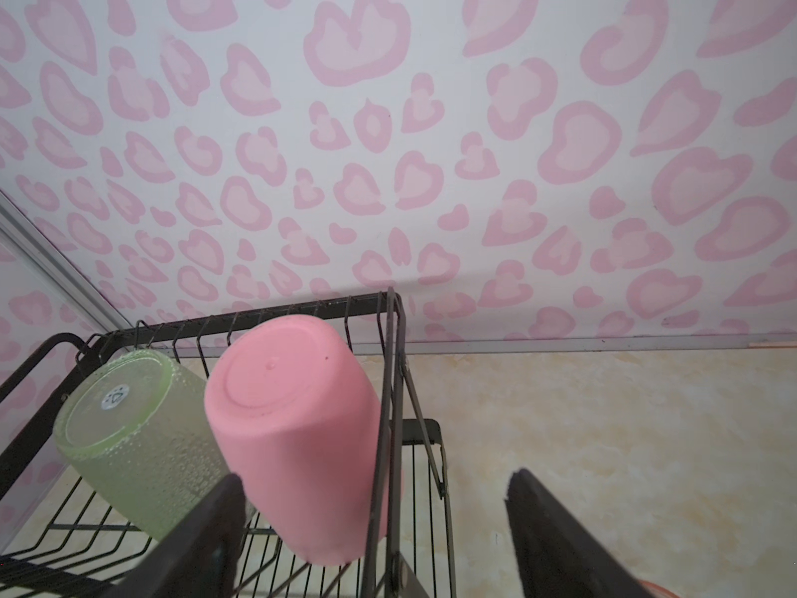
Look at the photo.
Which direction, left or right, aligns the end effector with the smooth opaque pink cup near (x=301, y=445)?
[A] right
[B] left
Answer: [B]
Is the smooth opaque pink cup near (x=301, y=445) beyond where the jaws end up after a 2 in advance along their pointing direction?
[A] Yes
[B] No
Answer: [B]
